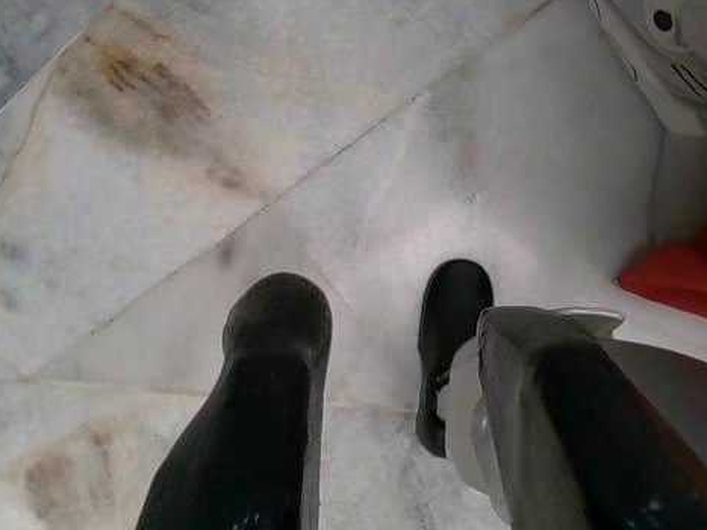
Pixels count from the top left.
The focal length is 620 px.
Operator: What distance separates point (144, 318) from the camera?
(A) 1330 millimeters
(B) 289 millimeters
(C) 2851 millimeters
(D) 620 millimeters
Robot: D
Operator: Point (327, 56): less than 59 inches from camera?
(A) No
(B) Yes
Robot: B
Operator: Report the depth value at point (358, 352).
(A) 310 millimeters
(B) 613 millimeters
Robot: B
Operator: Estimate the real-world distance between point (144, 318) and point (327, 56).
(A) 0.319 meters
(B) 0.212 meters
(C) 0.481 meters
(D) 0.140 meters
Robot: A
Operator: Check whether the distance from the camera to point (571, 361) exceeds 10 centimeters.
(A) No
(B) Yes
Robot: A
